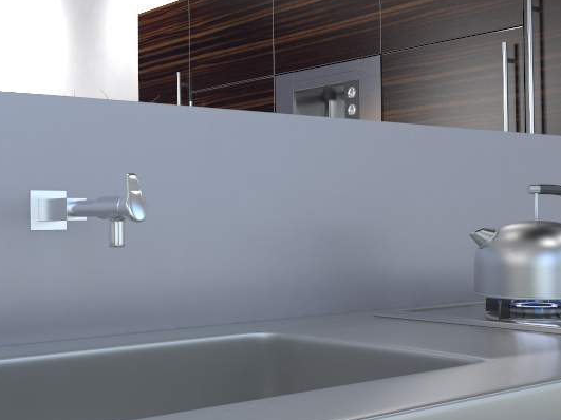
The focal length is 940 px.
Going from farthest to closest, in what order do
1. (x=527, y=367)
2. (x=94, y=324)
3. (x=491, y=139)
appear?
(x=491, y=139)
(x=94, y=324)
(x=527, y=367)

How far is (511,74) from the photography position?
13.2 feet

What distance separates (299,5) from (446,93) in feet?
3.73

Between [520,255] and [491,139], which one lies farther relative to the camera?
[491,139]

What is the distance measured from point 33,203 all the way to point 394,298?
2.78 ft

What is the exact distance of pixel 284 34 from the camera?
16.8 ft

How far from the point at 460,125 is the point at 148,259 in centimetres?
287

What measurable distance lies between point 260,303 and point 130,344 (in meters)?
0.36

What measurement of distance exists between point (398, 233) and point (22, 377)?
36.9 inches

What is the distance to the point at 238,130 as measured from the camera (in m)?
1.72

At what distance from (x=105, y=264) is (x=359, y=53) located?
11.0 ft

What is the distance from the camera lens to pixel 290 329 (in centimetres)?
161

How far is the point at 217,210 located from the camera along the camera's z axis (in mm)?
1682

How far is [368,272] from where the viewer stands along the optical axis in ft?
6.34

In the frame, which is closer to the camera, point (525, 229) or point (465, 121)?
point (525, 229)

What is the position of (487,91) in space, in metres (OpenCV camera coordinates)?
(0.89, -0.51, 4.11)

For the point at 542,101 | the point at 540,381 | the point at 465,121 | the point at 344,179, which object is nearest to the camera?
the point at 540,381

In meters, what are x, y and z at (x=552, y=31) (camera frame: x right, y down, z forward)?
(1.10, -0.73, 3.87)

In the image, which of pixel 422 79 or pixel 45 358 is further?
pixel 422 79

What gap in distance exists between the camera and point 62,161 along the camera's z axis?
1.48 meters

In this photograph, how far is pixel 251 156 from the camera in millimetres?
1736

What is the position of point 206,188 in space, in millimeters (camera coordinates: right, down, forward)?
(-132, -39, 1667)

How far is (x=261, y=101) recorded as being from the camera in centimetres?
526
